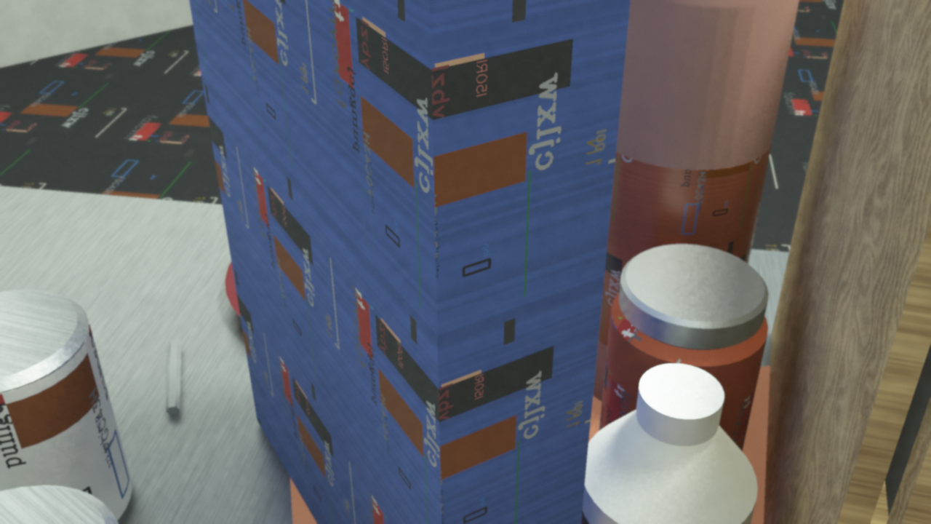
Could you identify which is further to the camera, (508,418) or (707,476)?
(707,476)

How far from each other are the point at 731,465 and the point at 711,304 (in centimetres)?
8.1

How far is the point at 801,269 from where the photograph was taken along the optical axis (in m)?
0.482

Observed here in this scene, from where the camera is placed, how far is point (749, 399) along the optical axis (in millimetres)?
438

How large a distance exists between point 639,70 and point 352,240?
0.189 metres

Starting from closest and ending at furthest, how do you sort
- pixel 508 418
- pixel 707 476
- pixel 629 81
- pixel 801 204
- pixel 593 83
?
1. pixel 593 83
2. pixel 508 418
3. pixel 707 476
4. pixel 629 81
5. pixel 801 204

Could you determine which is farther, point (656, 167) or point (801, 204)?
point (801, 204)

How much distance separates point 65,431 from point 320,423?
0.115m

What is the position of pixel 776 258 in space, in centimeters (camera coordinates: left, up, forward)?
(-21.6, 0.2, 67.3)

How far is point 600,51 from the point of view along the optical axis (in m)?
0.248

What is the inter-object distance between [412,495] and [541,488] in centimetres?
4.4

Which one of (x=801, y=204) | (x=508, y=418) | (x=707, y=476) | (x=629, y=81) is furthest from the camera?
(x=801, y=204)

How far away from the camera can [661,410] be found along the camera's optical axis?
340 millimetres

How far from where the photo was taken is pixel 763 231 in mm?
1887

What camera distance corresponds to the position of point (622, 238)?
1.593 ft

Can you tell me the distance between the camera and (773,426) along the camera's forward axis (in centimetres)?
49.9

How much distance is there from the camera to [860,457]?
0.866ft

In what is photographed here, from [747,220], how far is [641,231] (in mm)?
54

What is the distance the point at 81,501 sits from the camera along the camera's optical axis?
1.127ft

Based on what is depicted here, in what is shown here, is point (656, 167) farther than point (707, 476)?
Yes

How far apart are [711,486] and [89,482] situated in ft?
0.922

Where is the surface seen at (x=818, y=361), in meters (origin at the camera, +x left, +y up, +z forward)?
(-0.135, -0.038, 0.371)

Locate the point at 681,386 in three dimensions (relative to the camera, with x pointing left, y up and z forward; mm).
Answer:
(-78, -45, 351)
